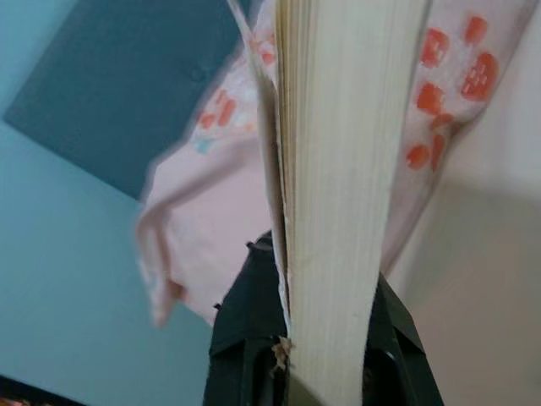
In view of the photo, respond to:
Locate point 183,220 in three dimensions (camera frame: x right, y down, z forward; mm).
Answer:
(-103, 26, 406)

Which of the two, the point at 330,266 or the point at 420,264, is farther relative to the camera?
the point at 420,264

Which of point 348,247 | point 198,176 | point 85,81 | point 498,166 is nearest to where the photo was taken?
point 348,247

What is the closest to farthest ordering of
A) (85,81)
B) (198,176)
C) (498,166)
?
(498,166) → (198,176) → (85,81)

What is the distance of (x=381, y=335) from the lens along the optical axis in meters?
0.066

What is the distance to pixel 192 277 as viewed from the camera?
15.39 inches

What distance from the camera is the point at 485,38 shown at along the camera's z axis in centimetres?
32.3

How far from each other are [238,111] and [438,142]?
0.715 feet

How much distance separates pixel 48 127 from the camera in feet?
1.698

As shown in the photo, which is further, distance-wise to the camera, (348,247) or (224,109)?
(224,109)

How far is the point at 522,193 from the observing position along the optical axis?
0.228 metres

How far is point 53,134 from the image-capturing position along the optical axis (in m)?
0.520

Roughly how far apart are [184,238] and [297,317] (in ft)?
1.172

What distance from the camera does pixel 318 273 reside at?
61 millimetres

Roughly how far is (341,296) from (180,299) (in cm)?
45.4

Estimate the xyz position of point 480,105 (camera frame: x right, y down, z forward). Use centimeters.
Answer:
(19.1, -8.4, 31.5)

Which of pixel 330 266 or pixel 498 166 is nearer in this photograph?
pixel 330 266

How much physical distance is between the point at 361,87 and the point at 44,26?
0.612m

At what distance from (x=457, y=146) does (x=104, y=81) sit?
0.491 metres

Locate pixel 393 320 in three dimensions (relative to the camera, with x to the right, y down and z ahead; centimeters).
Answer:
(2.5, 2.5, 7.0)

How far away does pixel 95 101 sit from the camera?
52.6cm

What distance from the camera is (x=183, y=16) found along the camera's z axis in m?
0.538

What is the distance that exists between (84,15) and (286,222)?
0.594m
